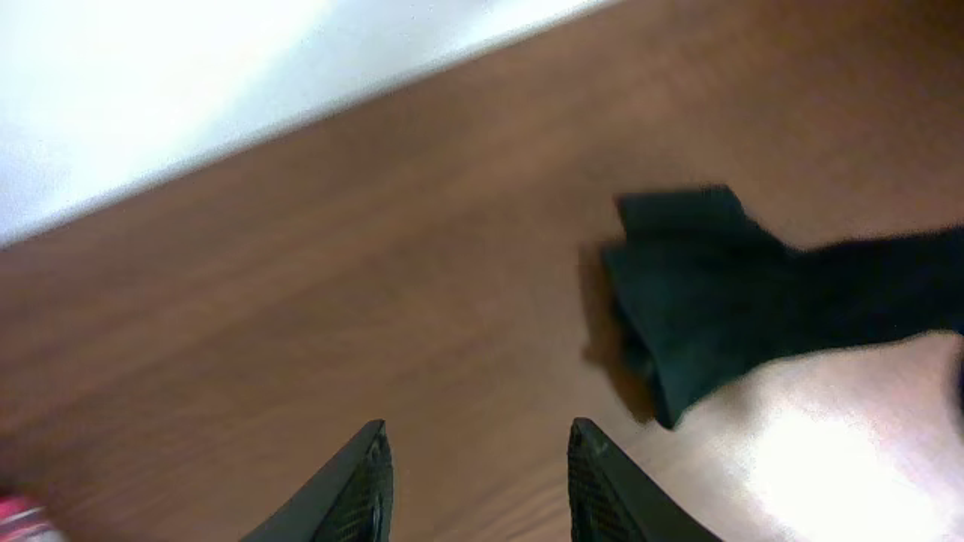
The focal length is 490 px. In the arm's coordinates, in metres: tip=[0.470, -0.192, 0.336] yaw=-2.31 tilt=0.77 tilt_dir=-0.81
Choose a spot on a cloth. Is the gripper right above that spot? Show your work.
Cloth: at (734, 301)
Where the gripper would land: (453, 434)
Gap right in the picture ~ 0.262 m
Gap up in the picture ~ 0.121 m
Picture right, in the arm's axes = (cos(yaw), sin(yaw)) = (cos(-2.31), sin(-2.31)) = (-0.674, -0.739)
Picture up, in the arm's axes = (-sin(yaw), cos(yaw)) = (0.739, -0.674)
Move = gap right * picture right + gap up * picture up = 0.262 * (-0.674, -0.739) + 0.121 * (0.739, -0.674) = (-0.087, -0.275) m
New position = tip + move = (0.470, -0.192) + (-0.087, -0.275) = (0.383, -0.467) m
Length of the move = sqrt((-0.087)**2 + (-0.275)**2) = 0.288 m
Lined up (within 0.02 m)? 0.288 >= 0.02, so no
